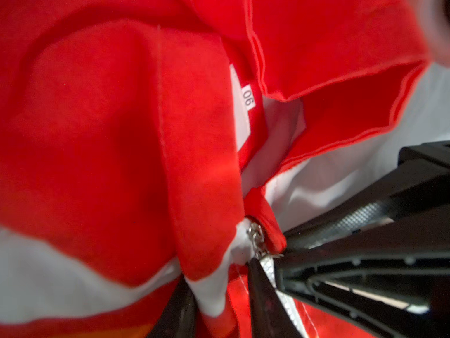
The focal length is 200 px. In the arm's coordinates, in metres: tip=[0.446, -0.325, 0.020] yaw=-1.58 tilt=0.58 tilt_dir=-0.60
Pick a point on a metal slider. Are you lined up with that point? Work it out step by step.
Metal slider: at (256, 239)
Going straight down, the gripper lands at: (227, 269)
Error right in the image ≈ 0.011 m
Error up in the image ≈ 0.015 m
Image right, in the arm's axes = (cos(yaw), sin(yaw)) = (cos(-1.58), sin(-1.58)) = (-0.009, -1.000)
Image up, in the arm's axes = (-sin(yaw), cos(yaw)) = (1.000, -0.009)
Move = error right × image right + error up × image up = 0.011 × (-0.009, -1.000) + 0.015 × (1.000, -0.009) = (0.015, -0.011) m
Target = tip + move = (0.446, -0.325) + (0.015, -0.011) = (0.461, -0.336) m
Distance to move = √(0.015² + (-0.011)²) = 0.019 m
Lined up (within 0.02 m)? 0.019 < 0.02, so yes
